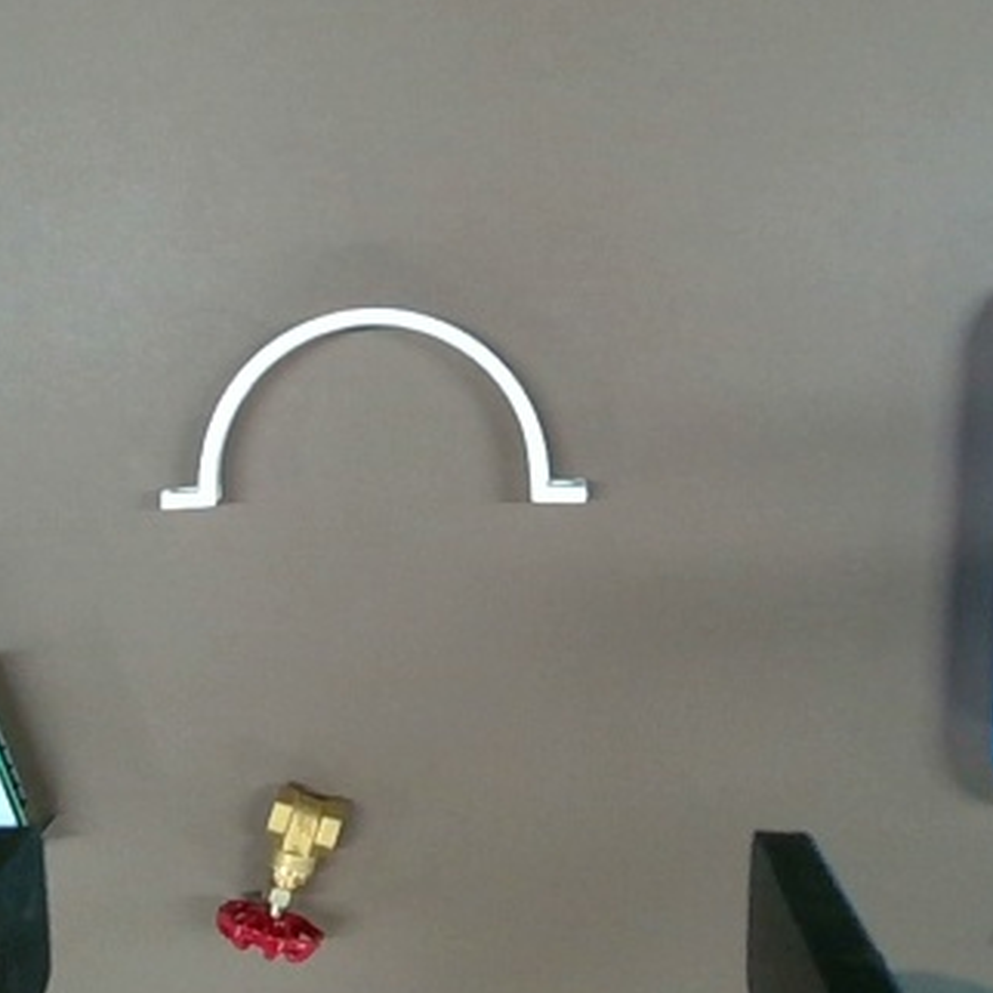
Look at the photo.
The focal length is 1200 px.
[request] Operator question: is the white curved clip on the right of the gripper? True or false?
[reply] True
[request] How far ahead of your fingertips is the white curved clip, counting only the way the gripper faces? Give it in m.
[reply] Something like 0.396 m.
